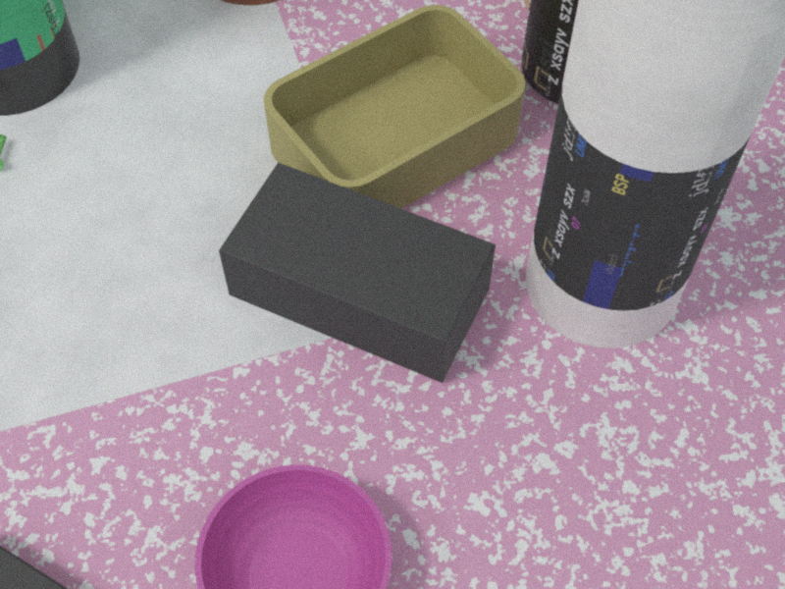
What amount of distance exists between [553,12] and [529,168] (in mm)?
95

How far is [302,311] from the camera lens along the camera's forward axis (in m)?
0.591

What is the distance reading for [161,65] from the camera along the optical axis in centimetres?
71.1

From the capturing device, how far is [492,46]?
2.172ft

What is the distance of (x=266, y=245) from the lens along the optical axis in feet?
1.895

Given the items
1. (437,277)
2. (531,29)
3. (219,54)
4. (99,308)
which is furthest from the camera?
(219,54)

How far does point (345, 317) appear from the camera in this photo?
0.574 m

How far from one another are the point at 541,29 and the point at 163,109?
243 mm

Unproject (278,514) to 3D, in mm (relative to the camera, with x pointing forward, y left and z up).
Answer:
(538, 57, -110)

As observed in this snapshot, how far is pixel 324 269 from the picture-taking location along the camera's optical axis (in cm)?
57.0

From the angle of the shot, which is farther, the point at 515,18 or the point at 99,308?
the point at 515,18

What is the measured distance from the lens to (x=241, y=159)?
2.195ft

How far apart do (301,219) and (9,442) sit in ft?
0.636

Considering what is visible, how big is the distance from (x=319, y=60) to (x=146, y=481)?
27.1 centimetres

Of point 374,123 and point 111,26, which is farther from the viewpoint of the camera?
point 111,26

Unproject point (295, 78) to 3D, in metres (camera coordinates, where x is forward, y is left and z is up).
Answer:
(0.649, 0.058, 0.130)

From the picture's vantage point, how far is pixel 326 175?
60.8 centimetres
